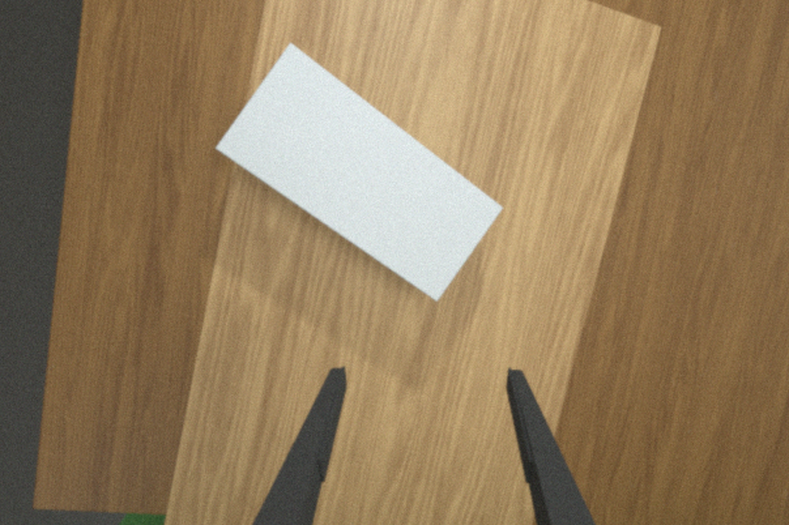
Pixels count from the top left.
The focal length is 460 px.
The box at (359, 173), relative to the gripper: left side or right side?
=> left
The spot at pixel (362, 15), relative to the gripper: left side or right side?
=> left
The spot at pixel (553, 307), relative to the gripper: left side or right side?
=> right
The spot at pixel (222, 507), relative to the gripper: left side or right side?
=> left
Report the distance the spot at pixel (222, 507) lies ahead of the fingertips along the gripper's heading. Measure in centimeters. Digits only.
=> 17.6
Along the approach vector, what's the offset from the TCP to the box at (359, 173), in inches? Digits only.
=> 9.4
